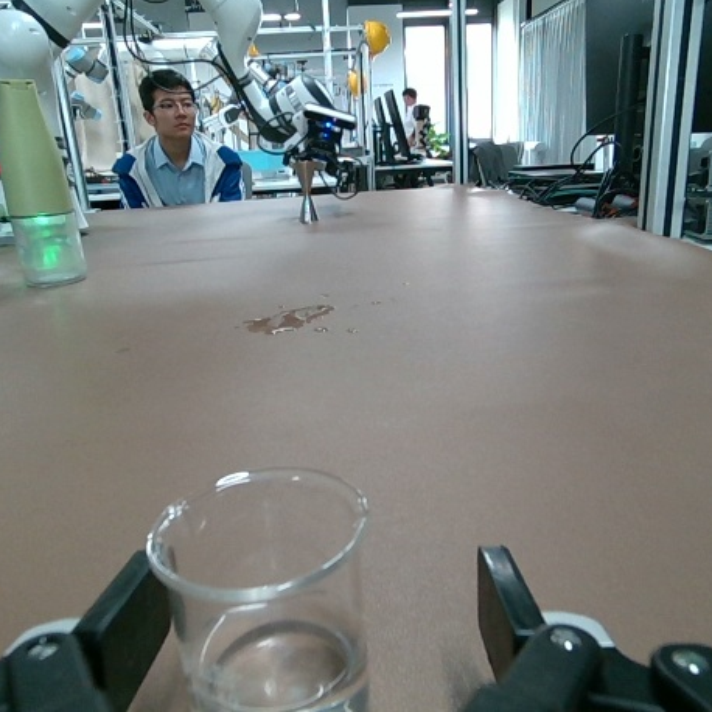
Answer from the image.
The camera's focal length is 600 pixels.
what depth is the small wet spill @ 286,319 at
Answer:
52.7 cm
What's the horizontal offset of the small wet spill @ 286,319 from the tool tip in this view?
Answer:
Left by 5.3 cm
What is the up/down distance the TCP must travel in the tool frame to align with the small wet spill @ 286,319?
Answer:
Up by 3.7 cm
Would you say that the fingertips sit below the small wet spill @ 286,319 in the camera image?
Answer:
Yes
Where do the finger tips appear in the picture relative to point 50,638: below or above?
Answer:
Above
